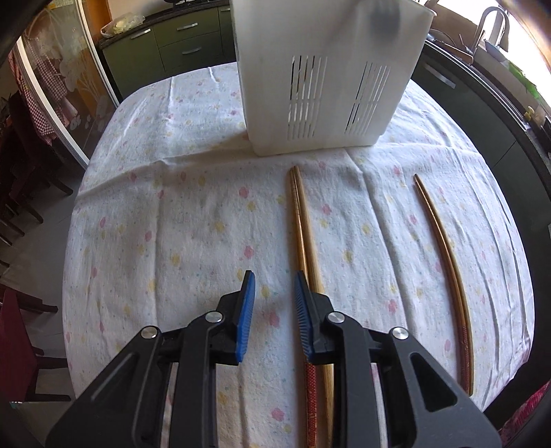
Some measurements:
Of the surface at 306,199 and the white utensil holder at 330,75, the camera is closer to the white utensil holder at 330,75.
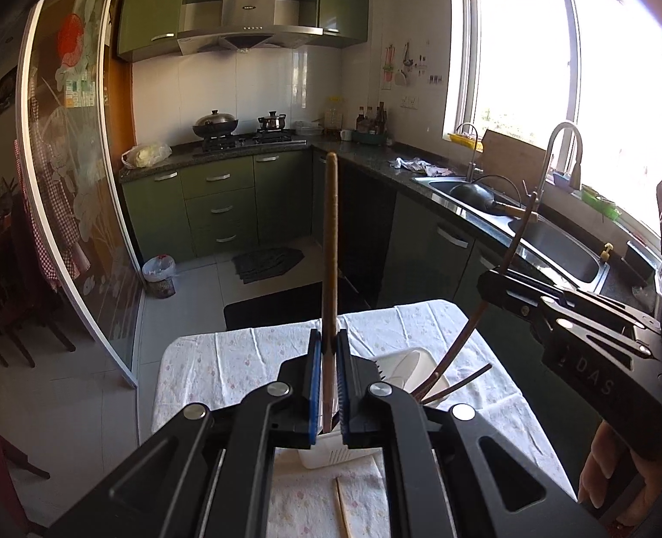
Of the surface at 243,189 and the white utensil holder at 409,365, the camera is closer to the white utensil holder at 409,365.
